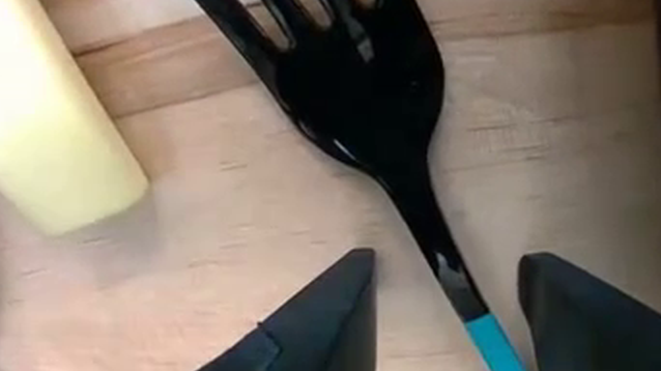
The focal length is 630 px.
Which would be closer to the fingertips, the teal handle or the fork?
the teal handle

